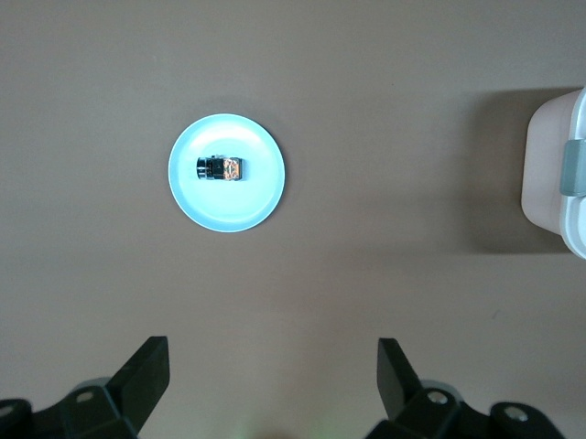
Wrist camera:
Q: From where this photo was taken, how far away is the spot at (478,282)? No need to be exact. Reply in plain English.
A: The camera is separated from the spot at (478,282) by 0.59 meters.
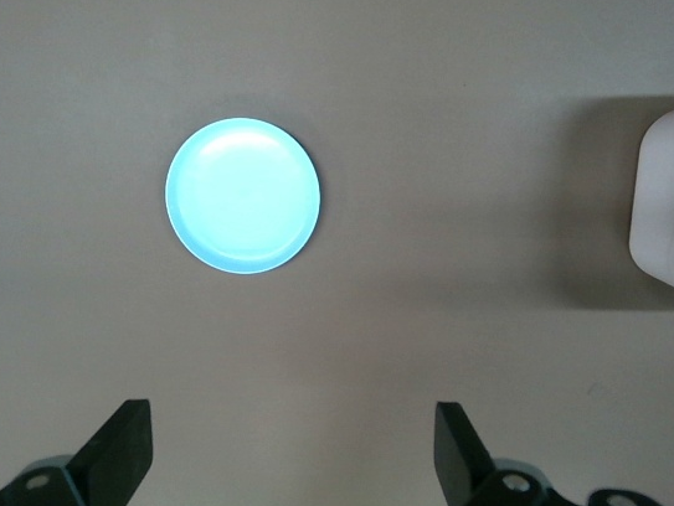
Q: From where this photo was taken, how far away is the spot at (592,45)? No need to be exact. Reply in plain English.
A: The camera is separated from the spot at (592,45) by 0.54 meters.
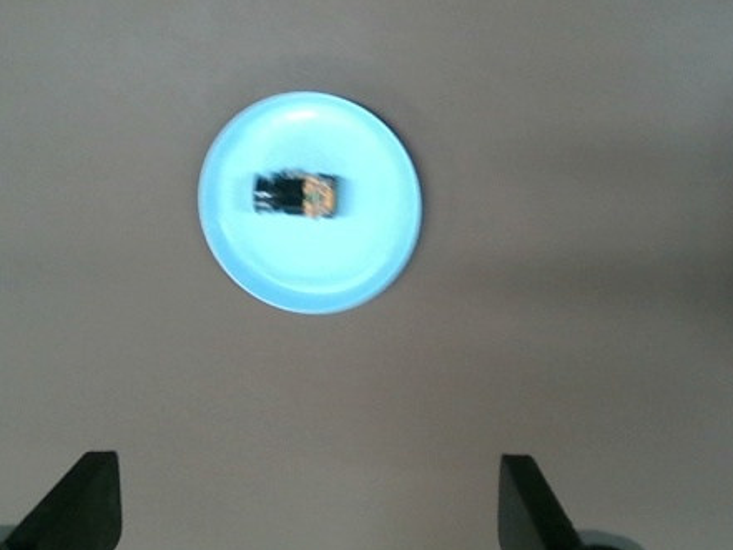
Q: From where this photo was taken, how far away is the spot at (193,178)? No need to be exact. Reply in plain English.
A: The camera is separated from the spot at (193,178) by 0.55 meters.
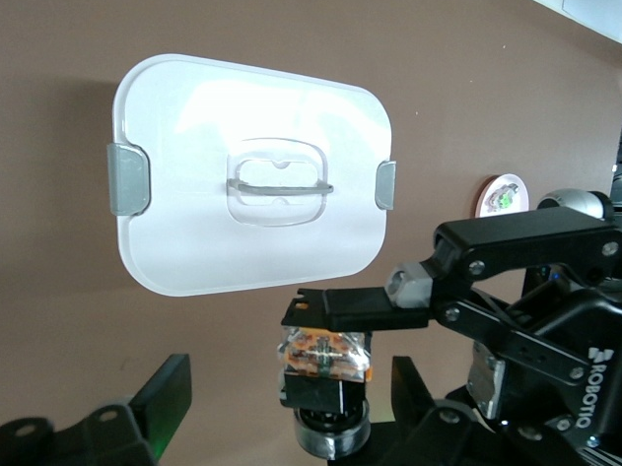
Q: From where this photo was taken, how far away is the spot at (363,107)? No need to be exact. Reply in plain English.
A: The camera is separated from the spot at (363,107) by 0.46 meters.
